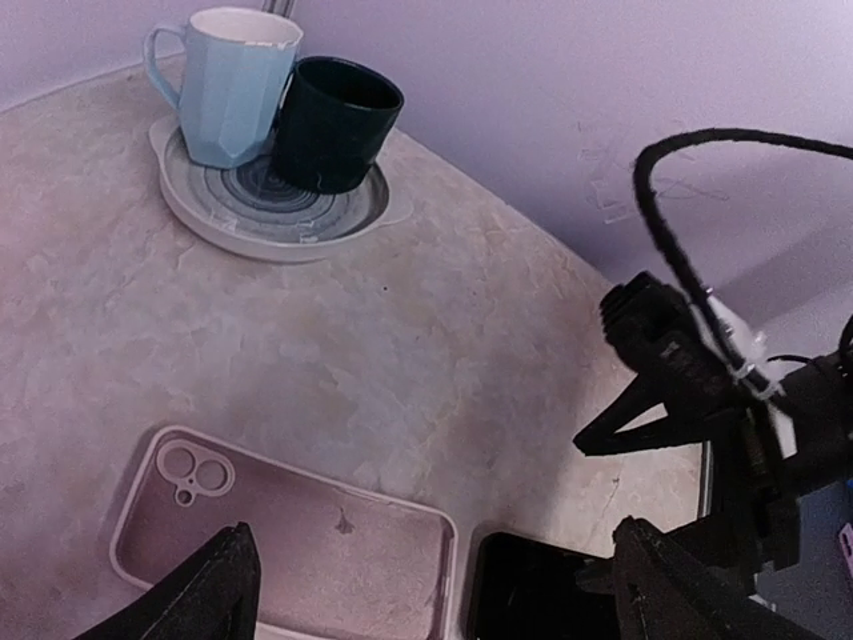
When packing items in order from the camera's right side to its left side, would the gripper be packed after the black phone?
Answer: Yes.
Would tapping the light blue mug from the right move it closer to the middle of the image?
Answer: No.
To nest the black phone onto the light blue mug, which horizontal direction must the black phone move as the camera sees it: right or left?
Answer: Left.
If you scatter-plot the objects' pixel coordinates on matplotlib's default y-up axes without inverting them, which of the black phone or the light blue mug is plotted lower?
Answer: The light blue mug.
If rows were numbered upward starting from the bottom edge, which of the dark cup or the black phone would be in a lower-numbered row?
Answer: The black phone.
